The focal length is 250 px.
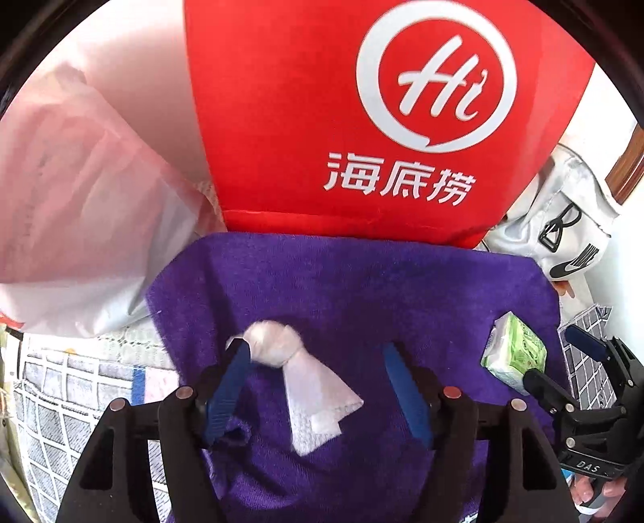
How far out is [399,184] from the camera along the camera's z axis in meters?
0.133

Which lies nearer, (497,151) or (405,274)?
(497,151)

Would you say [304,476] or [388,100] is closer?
[388,100]

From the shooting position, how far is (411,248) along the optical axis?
0.177 meters

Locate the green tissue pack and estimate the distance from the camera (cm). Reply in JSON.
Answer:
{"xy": [514, 354], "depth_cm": 15.1}

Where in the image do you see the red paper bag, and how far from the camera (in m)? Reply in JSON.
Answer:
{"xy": [345, 120], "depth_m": 0.097}

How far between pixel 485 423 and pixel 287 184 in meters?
0.148

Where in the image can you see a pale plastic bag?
[81, 209]

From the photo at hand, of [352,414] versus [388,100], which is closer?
[388,100]

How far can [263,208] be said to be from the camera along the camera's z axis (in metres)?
0.151

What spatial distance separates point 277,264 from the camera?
163 mm

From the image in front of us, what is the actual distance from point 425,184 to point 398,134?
41 millimetres

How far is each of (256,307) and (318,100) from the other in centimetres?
13.1

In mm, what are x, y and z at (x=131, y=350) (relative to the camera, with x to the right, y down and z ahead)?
(-141, 54, 143)

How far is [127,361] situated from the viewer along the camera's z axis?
13.8cm

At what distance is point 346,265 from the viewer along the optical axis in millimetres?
172

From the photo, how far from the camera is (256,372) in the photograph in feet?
0.487

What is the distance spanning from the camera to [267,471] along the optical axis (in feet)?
0.387

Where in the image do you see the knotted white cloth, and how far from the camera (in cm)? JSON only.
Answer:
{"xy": [298, 369], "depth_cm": 14.1}

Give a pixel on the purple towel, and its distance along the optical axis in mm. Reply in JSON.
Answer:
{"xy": [362, 290], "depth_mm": 179}

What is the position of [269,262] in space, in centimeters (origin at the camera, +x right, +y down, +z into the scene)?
(-3.2, -1.1, 16.2)

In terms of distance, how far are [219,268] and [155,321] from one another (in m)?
0.056
